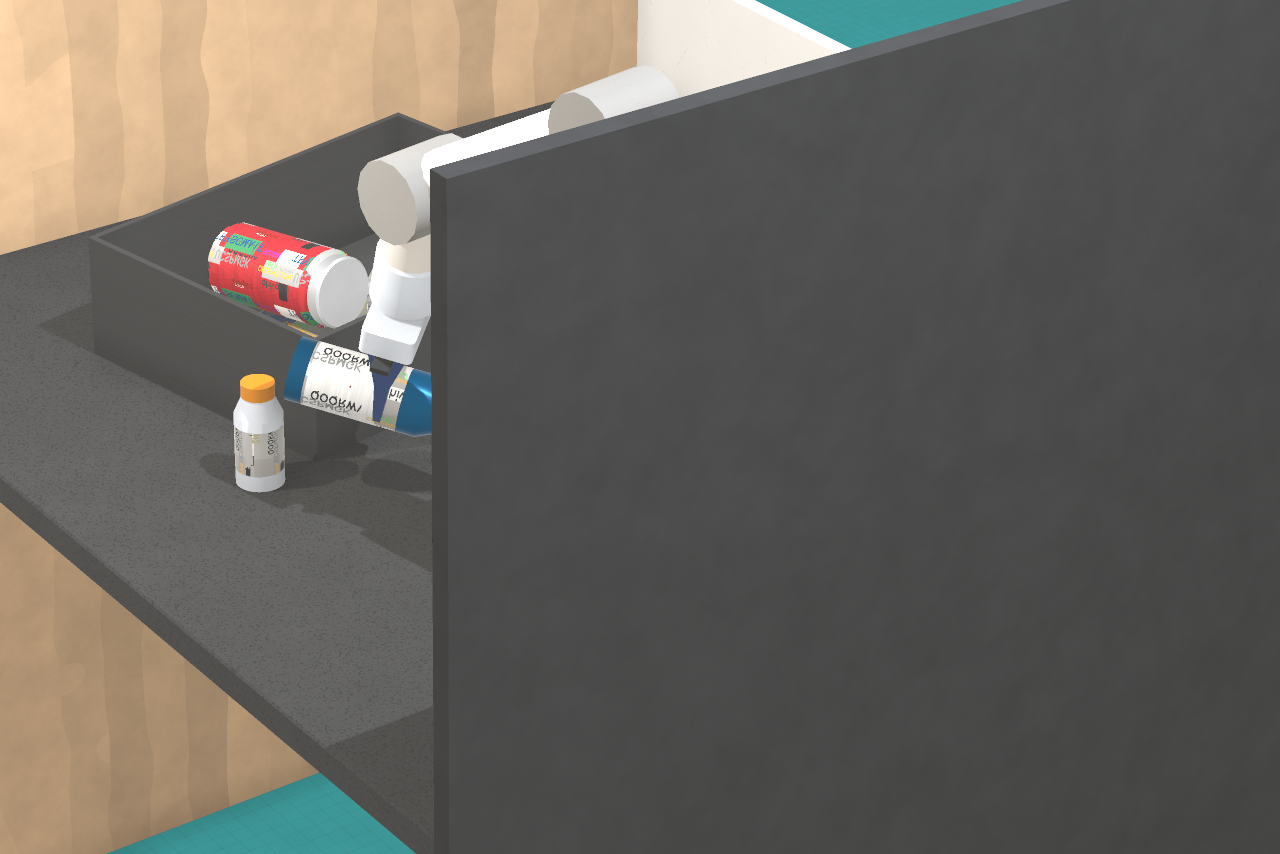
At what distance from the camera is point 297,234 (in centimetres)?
362.6

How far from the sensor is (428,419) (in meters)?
3.19

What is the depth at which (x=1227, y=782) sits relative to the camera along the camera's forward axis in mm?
3345

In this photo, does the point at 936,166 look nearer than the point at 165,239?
Yes

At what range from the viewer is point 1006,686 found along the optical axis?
10.149ft

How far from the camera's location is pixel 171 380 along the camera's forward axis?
3411mm

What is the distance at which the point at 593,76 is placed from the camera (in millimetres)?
4038

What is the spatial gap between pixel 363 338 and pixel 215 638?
279 millimetres

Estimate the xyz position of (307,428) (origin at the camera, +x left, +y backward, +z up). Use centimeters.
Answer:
(29.4, -329.7, -0.1)

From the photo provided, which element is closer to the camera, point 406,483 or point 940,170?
point 940,170

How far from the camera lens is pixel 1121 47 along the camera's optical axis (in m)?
2.86

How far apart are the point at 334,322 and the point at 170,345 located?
17.1 cm

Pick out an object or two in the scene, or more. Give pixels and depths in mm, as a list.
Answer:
- bottle [259,435]: 3229 mm

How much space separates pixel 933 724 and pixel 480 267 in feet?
2.32

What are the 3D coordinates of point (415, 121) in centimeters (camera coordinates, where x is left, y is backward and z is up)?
(22.1, -366.7, 30.1)

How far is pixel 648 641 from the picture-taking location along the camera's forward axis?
2806mm

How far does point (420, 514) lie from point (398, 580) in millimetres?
112

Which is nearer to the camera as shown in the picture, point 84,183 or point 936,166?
point 936,166
